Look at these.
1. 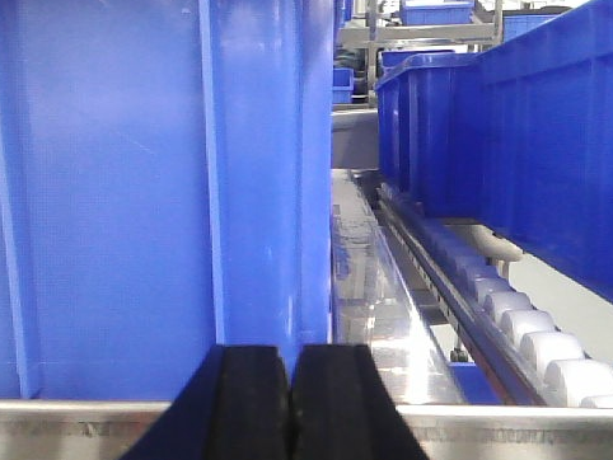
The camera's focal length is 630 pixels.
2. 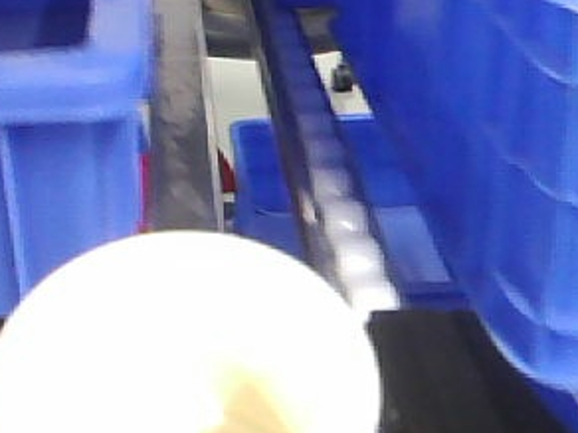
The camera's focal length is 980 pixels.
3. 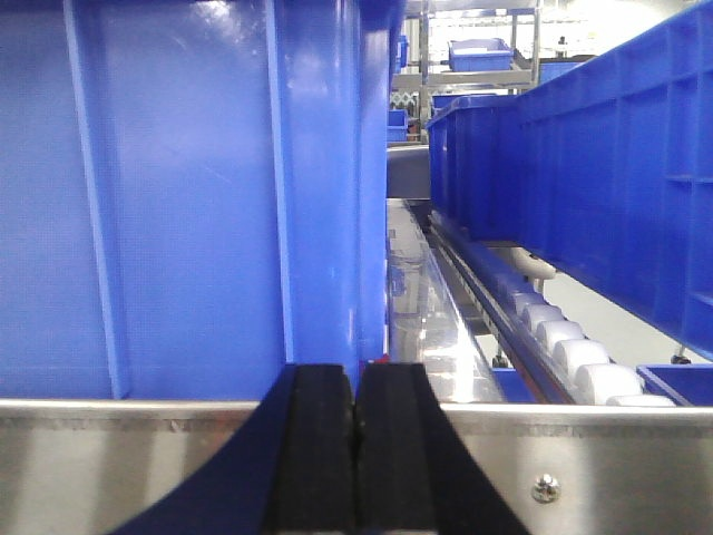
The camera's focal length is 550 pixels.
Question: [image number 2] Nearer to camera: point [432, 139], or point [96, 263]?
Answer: point [96, 263]

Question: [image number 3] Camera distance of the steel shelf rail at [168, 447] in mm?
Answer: 209

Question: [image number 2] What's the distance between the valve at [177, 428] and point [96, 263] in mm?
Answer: 19

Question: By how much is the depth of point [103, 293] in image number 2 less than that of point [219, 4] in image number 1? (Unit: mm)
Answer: 75

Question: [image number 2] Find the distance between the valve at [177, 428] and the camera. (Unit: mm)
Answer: 105

